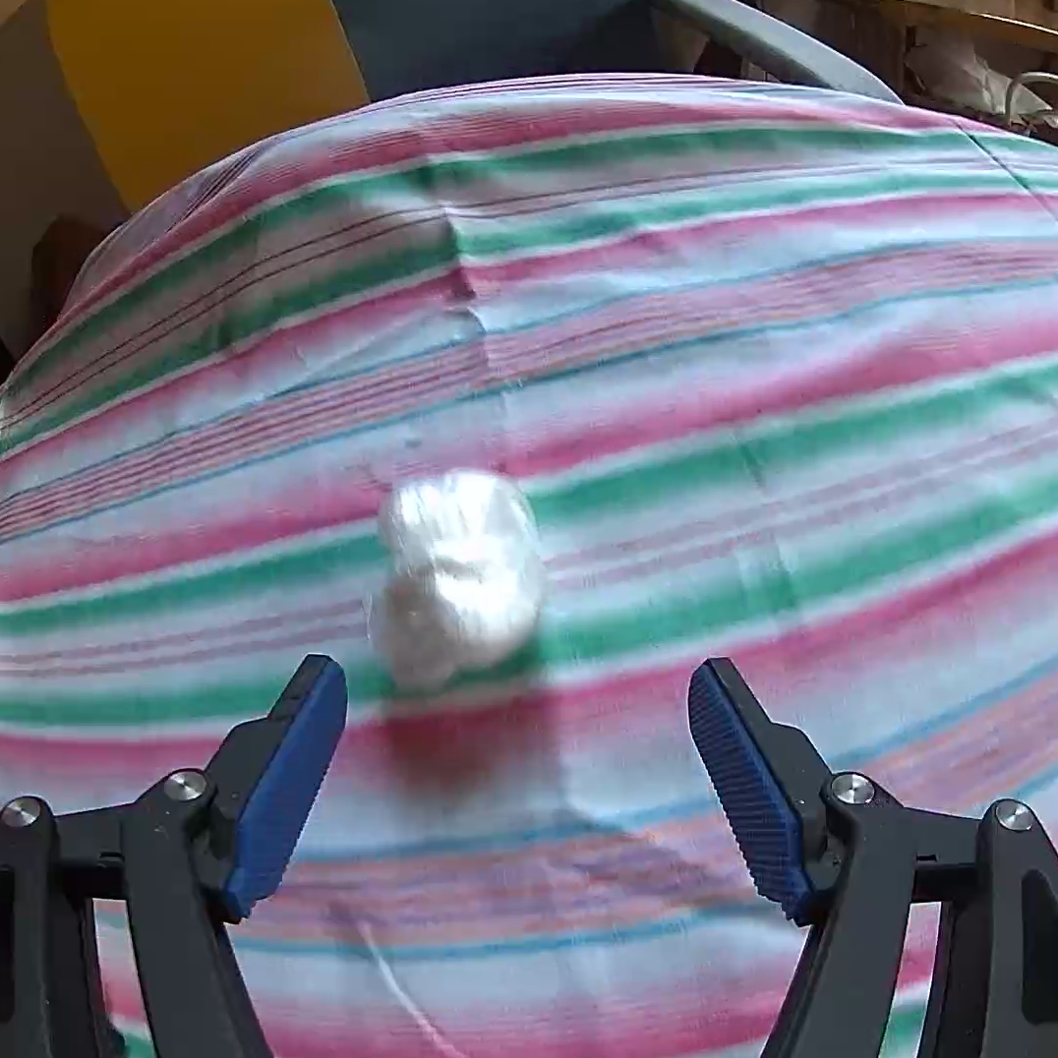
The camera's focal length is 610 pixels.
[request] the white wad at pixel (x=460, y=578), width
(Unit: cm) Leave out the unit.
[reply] 4.1
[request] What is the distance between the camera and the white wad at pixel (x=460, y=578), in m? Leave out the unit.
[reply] 0.144
